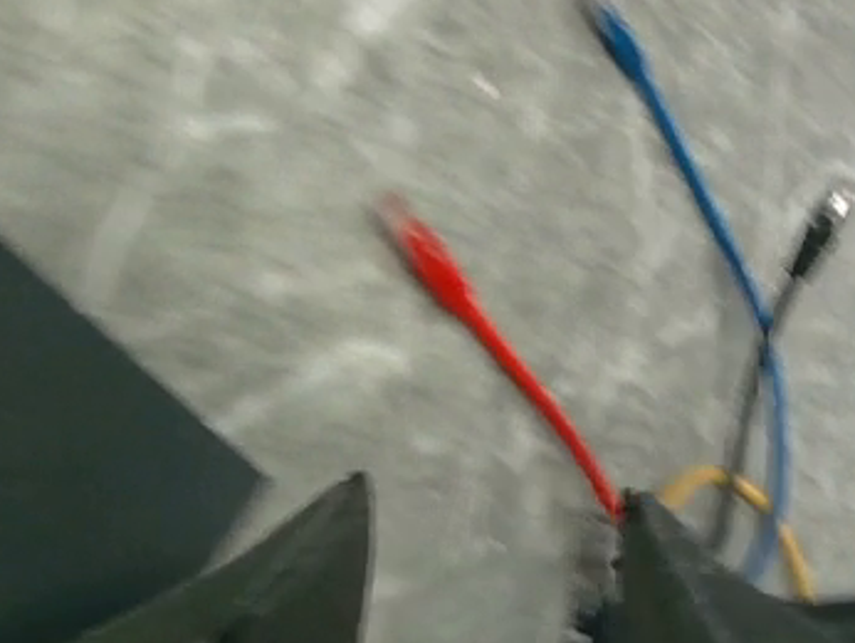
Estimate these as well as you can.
<question>Lateral offset, tool tip to the small red plug at (423, 251)? Answer in meters.</question>
<answer>left: 0.029 metres</answer>
<question>Ignoring left-right and up-down, how far ahead of the fingers along the approach axis is the small red plug at (423, 251)? Answer in meters.</question>
<answer>0.139 metres</answer>
